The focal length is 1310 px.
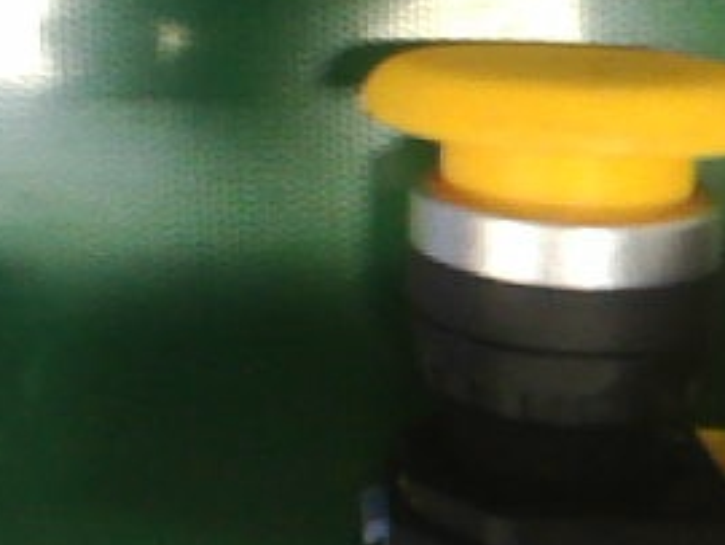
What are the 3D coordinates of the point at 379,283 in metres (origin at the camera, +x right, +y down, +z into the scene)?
(0.002, 0.001, 0.148)

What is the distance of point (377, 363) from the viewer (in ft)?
0.491

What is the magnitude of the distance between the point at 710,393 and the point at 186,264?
0.061 meters

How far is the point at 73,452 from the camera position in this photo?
0.150m

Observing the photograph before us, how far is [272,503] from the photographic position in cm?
15.2

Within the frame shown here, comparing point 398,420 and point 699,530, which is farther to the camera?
point 398,420

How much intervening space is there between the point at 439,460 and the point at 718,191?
0.160 ft

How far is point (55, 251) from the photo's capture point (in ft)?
0.477

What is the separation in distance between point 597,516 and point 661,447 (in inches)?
0.52

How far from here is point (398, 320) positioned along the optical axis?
149mm

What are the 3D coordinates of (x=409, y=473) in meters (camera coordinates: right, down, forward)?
(0.004, 0.018, 0.120)

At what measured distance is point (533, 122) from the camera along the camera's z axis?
0.375ft

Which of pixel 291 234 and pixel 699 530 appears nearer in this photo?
pixel 699 530

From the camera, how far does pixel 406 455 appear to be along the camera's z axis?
0.405 feet

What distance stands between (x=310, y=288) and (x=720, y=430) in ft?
0.161

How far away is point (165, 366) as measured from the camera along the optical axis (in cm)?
14.9

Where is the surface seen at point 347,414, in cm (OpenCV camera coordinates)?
(-0.2, 1.6, 15.1)

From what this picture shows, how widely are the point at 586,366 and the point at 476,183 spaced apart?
19mm

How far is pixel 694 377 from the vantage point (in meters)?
0.124

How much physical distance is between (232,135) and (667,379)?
0.053 metres

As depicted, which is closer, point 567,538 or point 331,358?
point 567,538
